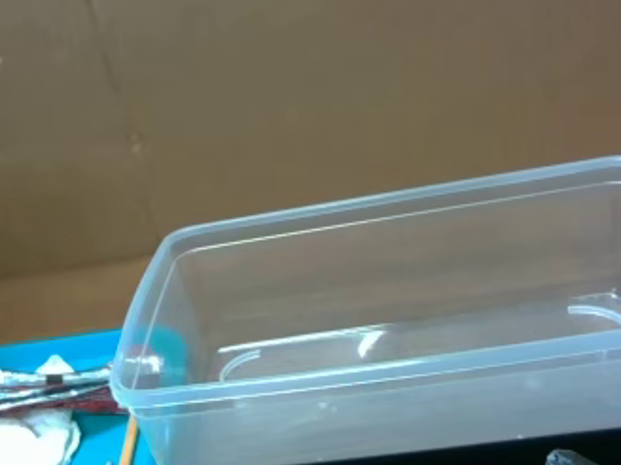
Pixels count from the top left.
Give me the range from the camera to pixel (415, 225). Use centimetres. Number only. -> 42.4
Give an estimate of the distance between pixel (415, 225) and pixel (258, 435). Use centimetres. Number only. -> 19.9
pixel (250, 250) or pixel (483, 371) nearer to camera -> pixel (483, 371)
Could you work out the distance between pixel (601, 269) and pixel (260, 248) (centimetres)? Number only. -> 23.1
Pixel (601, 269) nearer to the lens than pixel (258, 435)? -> no
